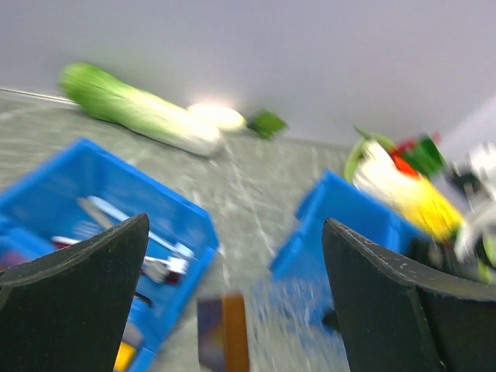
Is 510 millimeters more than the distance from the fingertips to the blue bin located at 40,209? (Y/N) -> Y
